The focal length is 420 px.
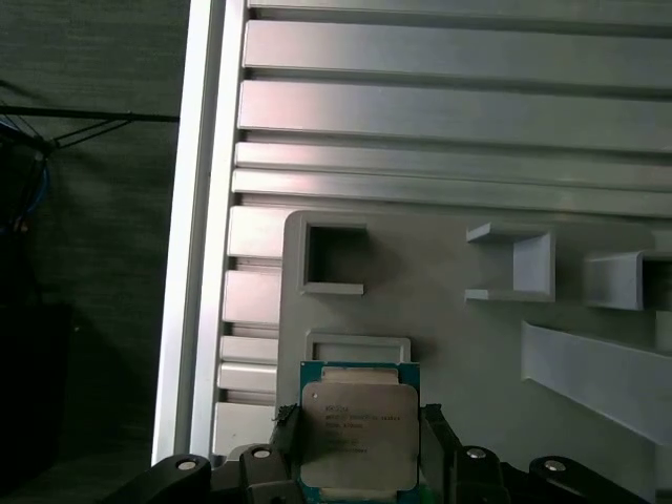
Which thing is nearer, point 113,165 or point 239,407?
point 239,407

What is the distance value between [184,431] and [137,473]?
1031 mm

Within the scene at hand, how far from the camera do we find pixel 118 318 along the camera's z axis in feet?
3.61

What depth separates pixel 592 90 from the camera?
25.4 centimetres

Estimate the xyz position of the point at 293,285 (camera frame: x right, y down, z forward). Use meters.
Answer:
(-0.024, 0.017, 0.246)

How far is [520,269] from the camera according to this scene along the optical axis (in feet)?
0.76

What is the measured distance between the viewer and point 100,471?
1.08m

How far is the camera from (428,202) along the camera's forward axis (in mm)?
252

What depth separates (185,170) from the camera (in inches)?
10.19

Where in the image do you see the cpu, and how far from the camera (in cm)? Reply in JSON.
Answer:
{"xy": [359, 433], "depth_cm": 15.0}

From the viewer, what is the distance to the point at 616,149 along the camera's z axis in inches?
9.81

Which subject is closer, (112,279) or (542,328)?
(542,328)

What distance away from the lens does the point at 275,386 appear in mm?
249

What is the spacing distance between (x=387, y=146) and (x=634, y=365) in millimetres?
171

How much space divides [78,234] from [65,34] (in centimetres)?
58.2

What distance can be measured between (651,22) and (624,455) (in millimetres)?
259

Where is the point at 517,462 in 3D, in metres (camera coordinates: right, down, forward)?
(0.105, 0.118, 0.235)

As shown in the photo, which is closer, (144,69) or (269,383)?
(269,383)
